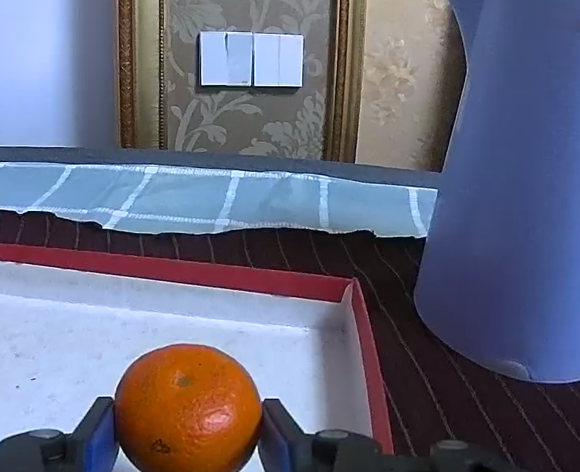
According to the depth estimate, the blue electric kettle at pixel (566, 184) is 10.6 inches from the camera.
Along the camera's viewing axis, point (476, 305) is 12.3 inches out.
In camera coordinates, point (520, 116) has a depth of 10.9 inches.
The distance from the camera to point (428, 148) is 43.3 inches.
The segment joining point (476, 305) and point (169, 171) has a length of 14.4 inches.
